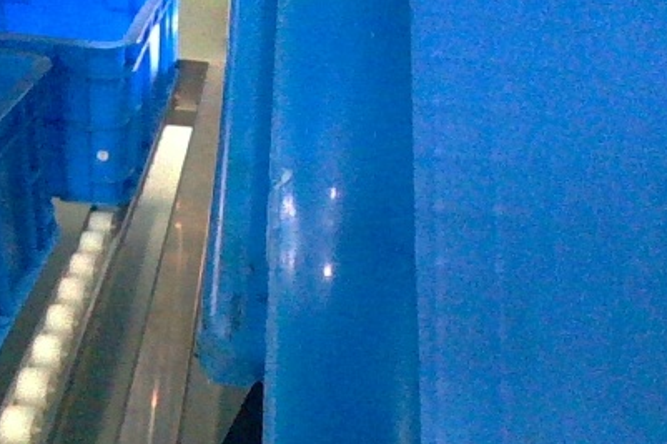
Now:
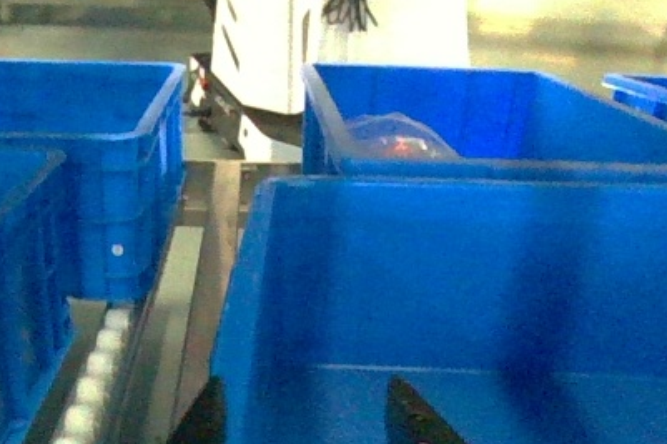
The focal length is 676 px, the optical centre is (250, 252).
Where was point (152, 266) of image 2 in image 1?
[137, 171]
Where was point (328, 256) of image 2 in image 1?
hidden
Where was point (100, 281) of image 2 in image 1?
[85, 185]
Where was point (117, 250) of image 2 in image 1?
[102, 155]
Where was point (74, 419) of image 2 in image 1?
[54, 317]
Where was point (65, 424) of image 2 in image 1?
[46, 322]
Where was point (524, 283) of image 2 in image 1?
hidden
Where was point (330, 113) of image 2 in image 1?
hidden
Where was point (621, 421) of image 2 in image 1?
hidden
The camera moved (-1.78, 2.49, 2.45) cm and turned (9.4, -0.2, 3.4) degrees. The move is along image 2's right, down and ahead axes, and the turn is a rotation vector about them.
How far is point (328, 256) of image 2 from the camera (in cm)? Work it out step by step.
In image 1: hidden, so can't triangulate
Depth by eye ≈ 53.0 cm
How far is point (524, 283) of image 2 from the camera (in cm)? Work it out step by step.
In image 1: hidden, so can't triangulate
Depth by eye ≈ 53.4 cm
